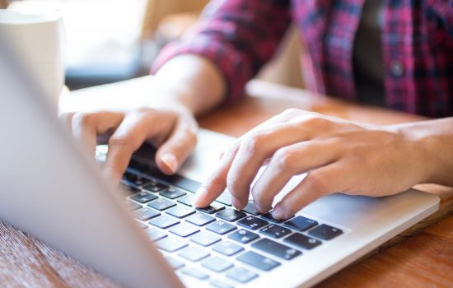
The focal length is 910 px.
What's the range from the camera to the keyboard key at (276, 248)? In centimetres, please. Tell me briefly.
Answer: The depth of the keyboard key at (276, 248) is 49.8cm.
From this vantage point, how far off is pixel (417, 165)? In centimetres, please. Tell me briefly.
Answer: From the viewpoint of this photo, pixel (417, 165) is 57.7cm away.
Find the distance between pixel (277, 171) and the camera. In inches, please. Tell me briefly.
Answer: The distance from the camera to pixel (277, 171) is 20.8in.
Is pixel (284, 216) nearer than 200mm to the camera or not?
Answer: Nope.
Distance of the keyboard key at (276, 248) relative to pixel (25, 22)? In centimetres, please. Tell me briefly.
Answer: From pixel (25, 22) to the keyboard key at (276, 248) it is 20.9cm.
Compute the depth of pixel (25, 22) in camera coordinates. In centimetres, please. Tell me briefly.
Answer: From where the picture was taken, pixel (25, 22) is about 55.9cm away.
